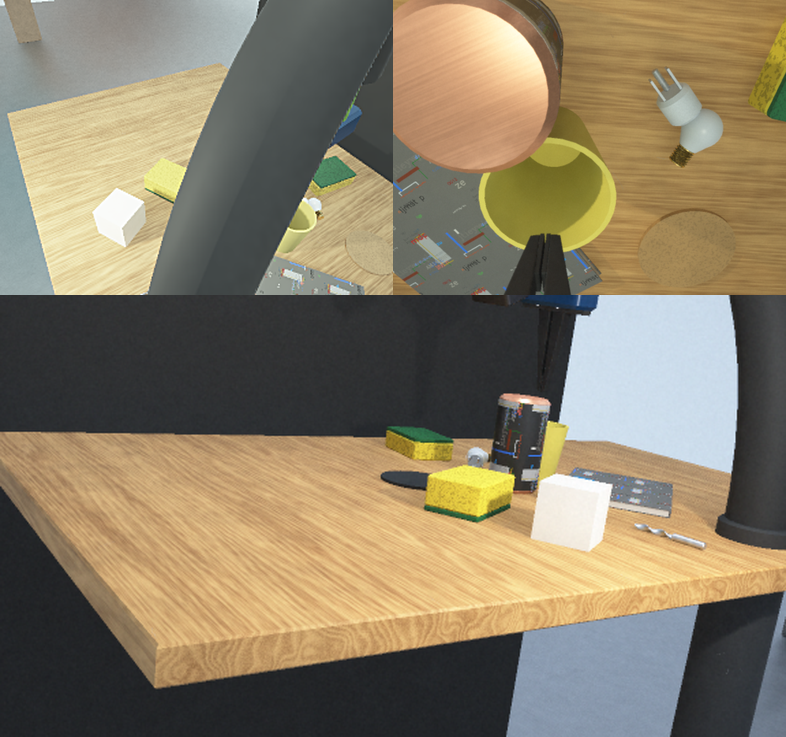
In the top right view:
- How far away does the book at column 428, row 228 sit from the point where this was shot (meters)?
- The estimated depth of the book at column 428, row 228 from the camera is 0.273 meters.
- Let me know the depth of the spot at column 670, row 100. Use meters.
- Relative to the camera, the spot at column 670, row 100 sits at a depth of 0.225 meters.
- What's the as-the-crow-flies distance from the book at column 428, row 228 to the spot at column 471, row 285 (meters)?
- The real-world distance between the book at column 428, row 228 and the spot at column 471, row 285 is approximately 0.069 meters.
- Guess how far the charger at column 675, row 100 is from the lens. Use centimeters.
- The range from the camera to the charger at column 675, row 100 is 22.4 centimeters.
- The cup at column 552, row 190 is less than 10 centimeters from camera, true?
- No
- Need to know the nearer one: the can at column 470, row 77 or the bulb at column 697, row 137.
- Comparing the can at column 470, row 77 and the bulb at column 697, row 137, the smaller distance from the camera belongs to the can.
